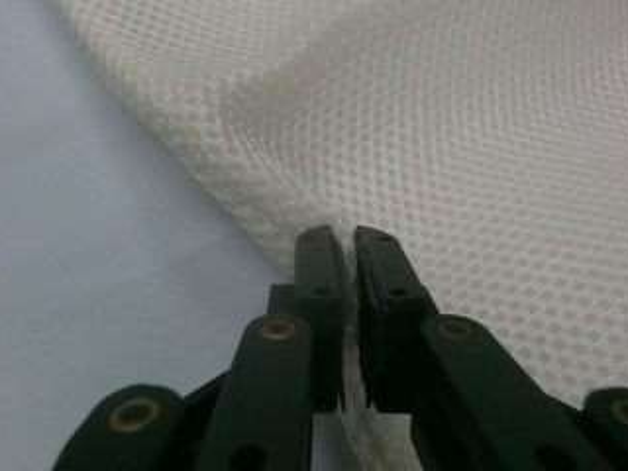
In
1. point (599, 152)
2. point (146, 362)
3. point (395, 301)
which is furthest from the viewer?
point (599, 152)

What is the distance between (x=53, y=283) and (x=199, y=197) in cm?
5.1

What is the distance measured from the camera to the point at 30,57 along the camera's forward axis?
5.98 inches

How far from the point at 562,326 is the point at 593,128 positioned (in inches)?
4.06

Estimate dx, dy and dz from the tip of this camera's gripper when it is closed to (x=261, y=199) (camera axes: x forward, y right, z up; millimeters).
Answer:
(9, -22, 18)

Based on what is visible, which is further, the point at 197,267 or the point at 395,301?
the point at 197,267

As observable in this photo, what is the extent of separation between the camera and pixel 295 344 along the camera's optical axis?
0.220 feet

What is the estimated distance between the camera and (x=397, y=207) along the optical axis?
0.145 m

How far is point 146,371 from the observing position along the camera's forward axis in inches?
4.83

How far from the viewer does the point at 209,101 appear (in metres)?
0.133

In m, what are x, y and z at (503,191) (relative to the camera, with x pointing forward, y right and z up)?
(0.165, 0.072, 0.017)

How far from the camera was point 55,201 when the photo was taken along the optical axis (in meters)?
0.136

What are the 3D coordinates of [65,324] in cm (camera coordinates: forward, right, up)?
(12.5, -7.4, -2.7)

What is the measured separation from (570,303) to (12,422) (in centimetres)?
17.1

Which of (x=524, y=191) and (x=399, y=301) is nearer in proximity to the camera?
(x=399, y=301)

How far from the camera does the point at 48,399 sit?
0.386 feet

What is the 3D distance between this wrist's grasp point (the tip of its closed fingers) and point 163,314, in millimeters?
57

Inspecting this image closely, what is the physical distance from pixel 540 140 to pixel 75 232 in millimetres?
182

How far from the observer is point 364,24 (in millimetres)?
170

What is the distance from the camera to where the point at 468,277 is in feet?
0.454

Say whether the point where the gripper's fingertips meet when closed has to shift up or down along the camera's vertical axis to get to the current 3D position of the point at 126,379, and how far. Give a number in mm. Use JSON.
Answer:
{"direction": "down", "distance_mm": 34}

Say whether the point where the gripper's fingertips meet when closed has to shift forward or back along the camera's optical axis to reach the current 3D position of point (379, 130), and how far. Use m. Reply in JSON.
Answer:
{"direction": "forward", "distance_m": 0.043}

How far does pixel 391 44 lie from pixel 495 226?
0.274ft

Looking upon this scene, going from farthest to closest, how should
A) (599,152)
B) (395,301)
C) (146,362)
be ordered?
(599,152)
(146,362)
(395,301)

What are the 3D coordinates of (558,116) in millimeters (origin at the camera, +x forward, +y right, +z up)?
(188, 107, 52)

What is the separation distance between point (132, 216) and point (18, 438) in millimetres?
70
